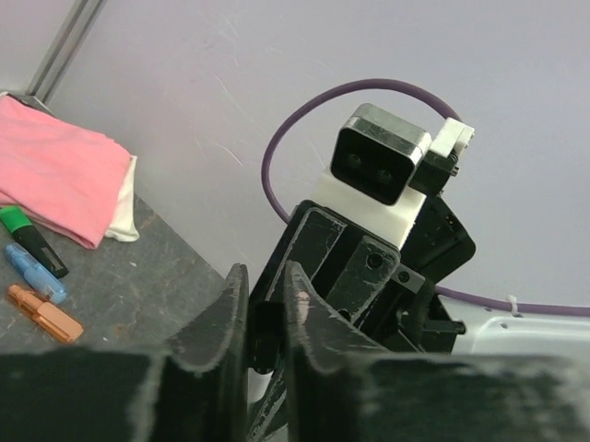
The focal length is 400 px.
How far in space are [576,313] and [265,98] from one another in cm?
50.8

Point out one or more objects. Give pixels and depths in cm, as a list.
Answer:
- blue marker (35, 273): 40.7 cm
- black-and-green marker (29, 238): 44.0 cm
- orange marker (45, 314): 38.9 cm

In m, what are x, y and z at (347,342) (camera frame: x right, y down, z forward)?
(0.010, 0.024, 0.079)

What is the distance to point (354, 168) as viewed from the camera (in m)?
0.22

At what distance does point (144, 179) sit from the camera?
2.408 ft

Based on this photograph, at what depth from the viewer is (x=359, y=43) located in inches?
24.01

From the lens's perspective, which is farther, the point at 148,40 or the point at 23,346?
the point at 148,40

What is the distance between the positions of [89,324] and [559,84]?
68.3 centimetres

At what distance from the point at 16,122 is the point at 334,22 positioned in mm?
493

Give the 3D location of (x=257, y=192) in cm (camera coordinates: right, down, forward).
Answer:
(-6.7, -4.9, 69.7)

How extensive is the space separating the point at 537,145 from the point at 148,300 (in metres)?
0.59

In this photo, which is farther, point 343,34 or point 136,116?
point 136,116

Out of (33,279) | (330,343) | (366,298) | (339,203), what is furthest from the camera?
(33,279)

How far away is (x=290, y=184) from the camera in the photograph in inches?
26.85

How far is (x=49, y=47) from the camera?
2.245 ft

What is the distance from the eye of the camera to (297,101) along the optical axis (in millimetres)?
649

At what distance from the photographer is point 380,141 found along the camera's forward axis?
0.641 feet

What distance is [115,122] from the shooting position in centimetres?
72.1
